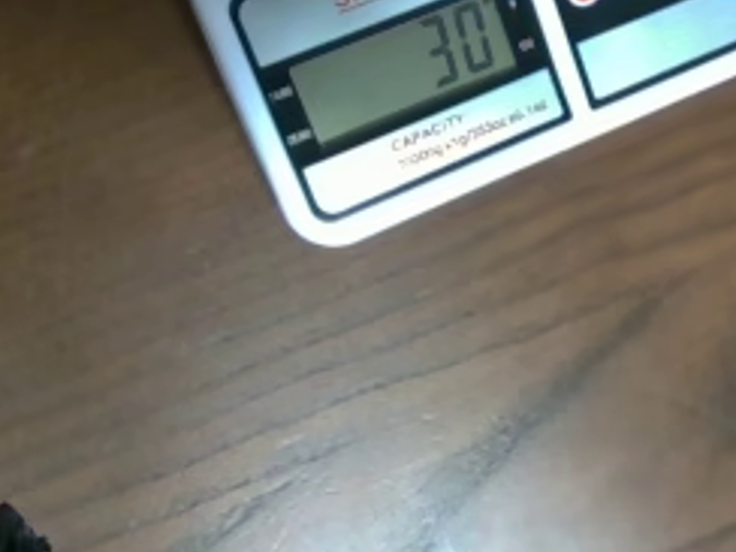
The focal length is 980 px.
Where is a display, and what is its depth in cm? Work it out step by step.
Pixel: (432, 55)
Edge pixels: (306, 107), (505, 29)
Span in pixels = √((505 - 306)² + (107 - 29)²) = 214 px
Actual span ≈ 5.1 cm
Depth = focal length × actual span / span in pixels = 980 × 5.1 / 214 = 23.4 cm
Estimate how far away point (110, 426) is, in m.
0.23
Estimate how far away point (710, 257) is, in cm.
27.1
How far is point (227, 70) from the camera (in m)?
0.22
